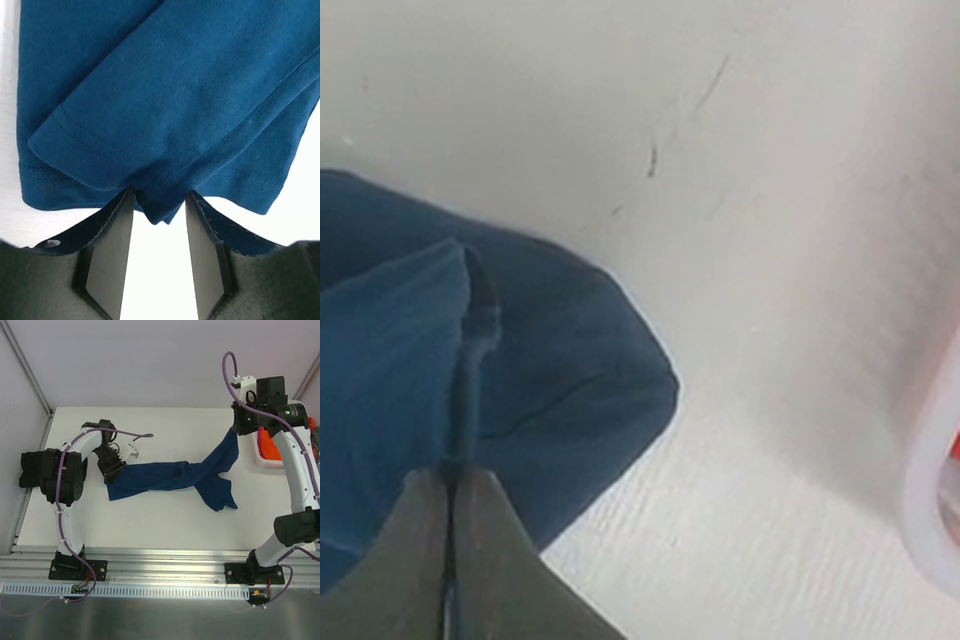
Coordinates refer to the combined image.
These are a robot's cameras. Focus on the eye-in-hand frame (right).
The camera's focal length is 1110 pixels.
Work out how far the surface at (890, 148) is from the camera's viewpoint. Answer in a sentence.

The z-distance from the camera to the surface at (890, 148) is 47.1 centimeters.

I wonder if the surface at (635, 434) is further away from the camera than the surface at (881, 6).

no

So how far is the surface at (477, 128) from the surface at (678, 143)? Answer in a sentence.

The real-world distance between the surface at (477, 128) and the surface at (678, 143) is approximately 8.1 centimeters.

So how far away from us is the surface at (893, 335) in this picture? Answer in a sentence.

In this image, the depth of the surface at (893, 335) is roughly 47.3 centimeters.

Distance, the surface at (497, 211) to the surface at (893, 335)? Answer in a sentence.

The vector from the surface at (497, 211) to the surface at (893, 335) has a length of 16.9 centimeters.

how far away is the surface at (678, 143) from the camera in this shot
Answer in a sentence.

Looking through the camera, the surface at (678, 143) is about 45.5 centimeters away.

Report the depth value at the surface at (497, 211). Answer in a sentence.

The z-distance from the camera to the surface at (497, 211) is 44.2 centimeters.

